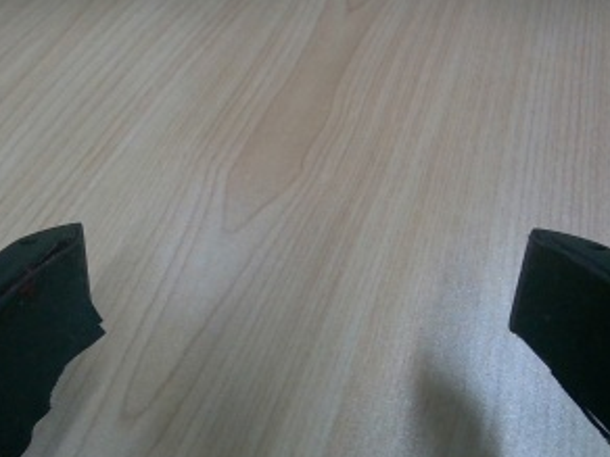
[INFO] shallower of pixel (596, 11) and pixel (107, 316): Pixel (107, 316).
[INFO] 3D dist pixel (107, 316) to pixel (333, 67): 13 centimetres.
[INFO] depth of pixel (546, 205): 15 centimetres.
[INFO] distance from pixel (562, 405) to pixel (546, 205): 6 centimetres.
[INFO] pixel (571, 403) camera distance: 11 centimetres.
